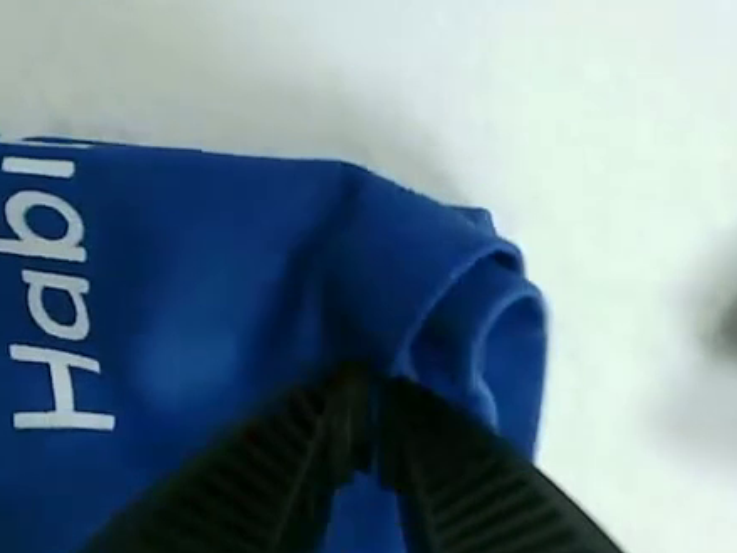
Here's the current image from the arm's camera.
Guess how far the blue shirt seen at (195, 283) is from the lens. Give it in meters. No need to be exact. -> About 0.13m
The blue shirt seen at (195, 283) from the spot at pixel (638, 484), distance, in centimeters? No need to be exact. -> About 10cm
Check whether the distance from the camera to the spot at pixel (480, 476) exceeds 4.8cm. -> Yes
